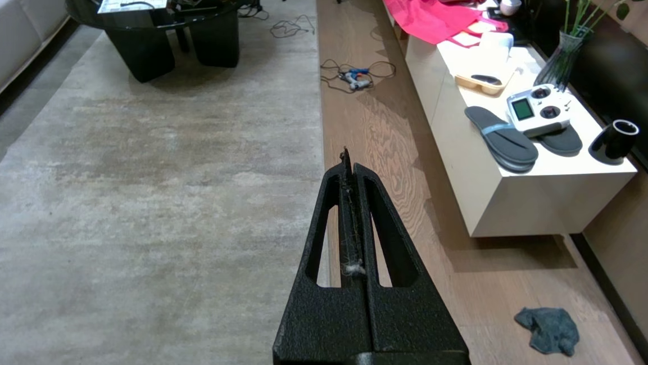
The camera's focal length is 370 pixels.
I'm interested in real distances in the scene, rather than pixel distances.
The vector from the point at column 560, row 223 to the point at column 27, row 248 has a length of 181 cm.
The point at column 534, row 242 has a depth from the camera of 131 cm.
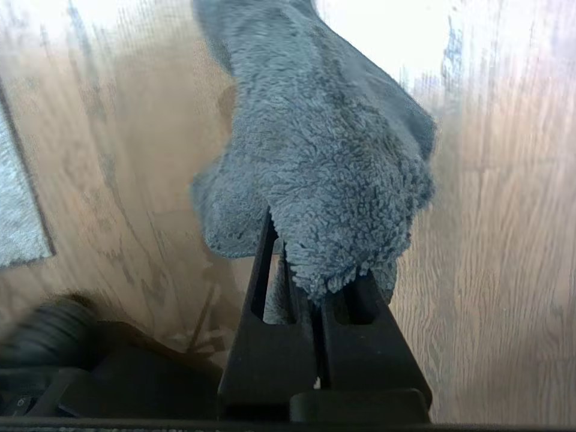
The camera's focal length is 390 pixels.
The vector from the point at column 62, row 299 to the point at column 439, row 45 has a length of 57 cm.
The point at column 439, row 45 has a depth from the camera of 42 cm.
